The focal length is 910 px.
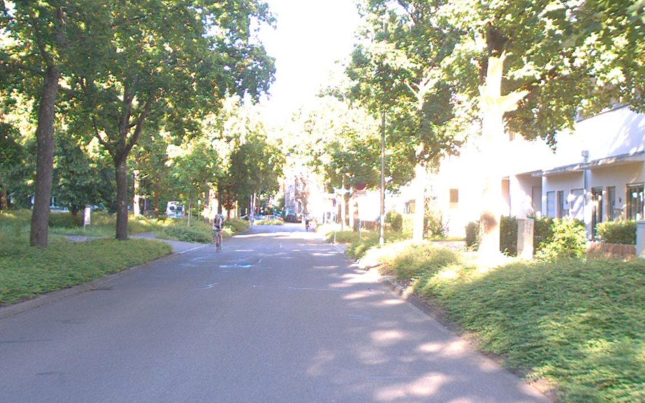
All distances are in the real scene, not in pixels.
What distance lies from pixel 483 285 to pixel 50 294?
28.8 ft

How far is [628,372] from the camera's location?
283 inches

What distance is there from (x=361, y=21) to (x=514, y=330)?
920 inches

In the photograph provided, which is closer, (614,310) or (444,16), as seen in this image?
(614,310)

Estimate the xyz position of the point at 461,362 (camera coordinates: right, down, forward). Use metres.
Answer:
(1.50, 1.67, 9.83)

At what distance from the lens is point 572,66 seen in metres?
17.8

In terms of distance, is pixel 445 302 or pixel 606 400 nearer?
pixel 606 400

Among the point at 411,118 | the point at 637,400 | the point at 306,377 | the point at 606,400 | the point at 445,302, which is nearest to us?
the point at 637,400

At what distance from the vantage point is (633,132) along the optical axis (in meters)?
31.1

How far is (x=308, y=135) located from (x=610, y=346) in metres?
46.6

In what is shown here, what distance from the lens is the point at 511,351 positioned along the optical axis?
10107mm

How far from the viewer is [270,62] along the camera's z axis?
3260 cm

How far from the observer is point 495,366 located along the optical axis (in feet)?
31.4

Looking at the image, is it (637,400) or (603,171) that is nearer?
(637,400)

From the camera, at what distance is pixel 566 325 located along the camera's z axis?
9.58 m

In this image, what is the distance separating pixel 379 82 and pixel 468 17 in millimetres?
13802

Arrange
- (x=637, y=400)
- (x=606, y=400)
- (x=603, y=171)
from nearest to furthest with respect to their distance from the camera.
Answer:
(x=637, y=400)
(x=606, y=400)
(x=603, y=171)

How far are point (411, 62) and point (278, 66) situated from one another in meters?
6.67

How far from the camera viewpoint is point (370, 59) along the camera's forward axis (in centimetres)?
2796

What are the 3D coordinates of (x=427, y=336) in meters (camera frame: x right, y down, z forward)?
(1.38, 1.69, 11.95)

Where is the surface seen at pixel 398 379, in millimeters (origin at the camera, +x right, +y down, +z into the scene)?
(720, 1607, 8611)

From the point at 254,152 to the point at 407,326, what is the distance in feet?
205

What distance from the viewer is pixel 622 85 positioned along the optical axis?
2102cm
